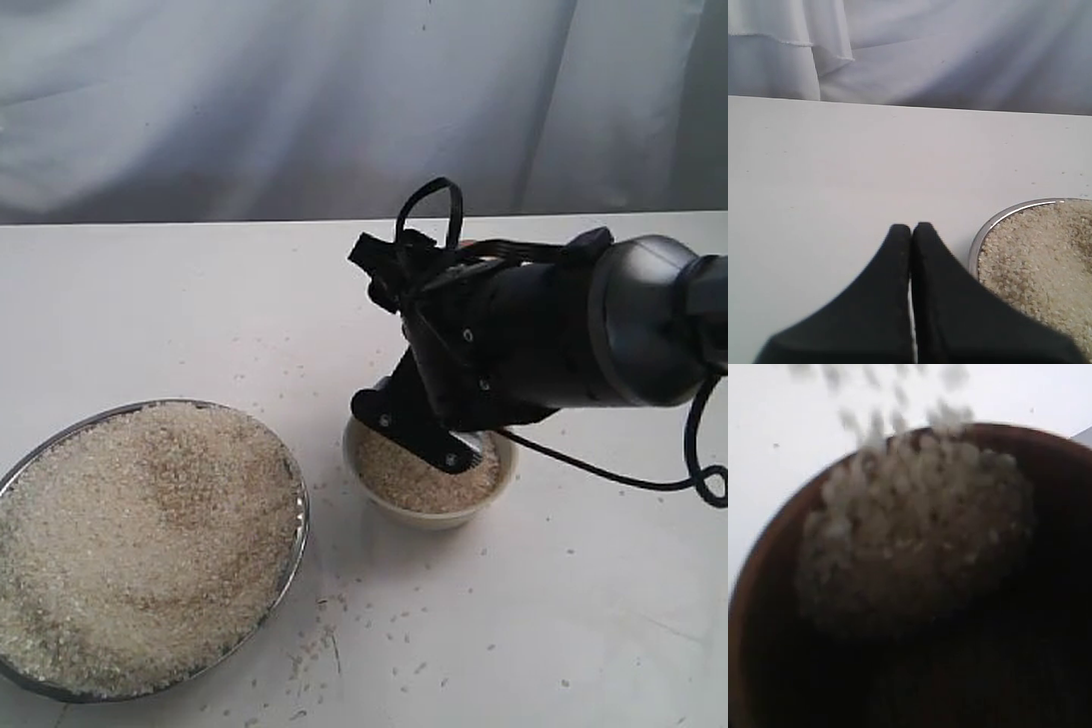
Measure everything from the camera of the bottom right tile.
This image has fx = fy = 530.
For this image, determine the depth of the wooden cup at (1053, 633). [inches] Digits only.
5.1
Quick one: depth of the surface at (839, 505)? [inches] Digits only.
4.0
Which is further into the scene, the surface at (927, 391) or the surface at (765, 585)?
surface at (927, 391)
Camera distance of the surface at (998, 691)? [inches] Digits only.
5.0
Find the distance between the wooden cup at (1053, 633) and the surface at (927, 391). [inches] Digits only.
7.3
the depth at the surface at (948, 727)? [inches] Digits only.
4.9
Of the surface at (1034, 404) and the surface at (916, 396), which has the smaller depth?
surface at (916, 396)
